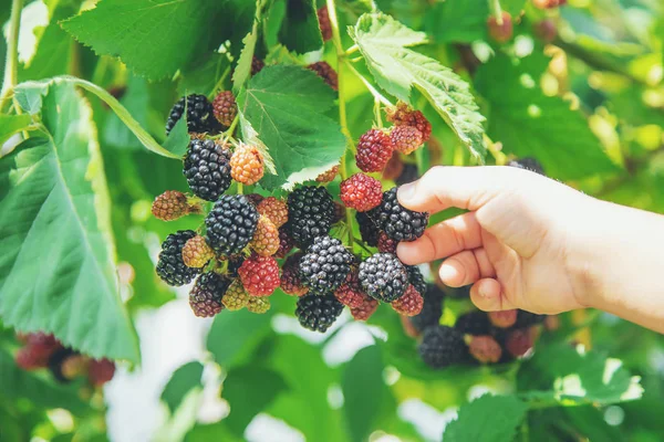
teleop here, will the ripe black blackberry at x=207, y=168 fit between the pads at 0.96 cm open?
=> Nope.
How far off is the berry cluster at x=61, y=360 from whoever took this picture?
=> Around 61.6 cm.
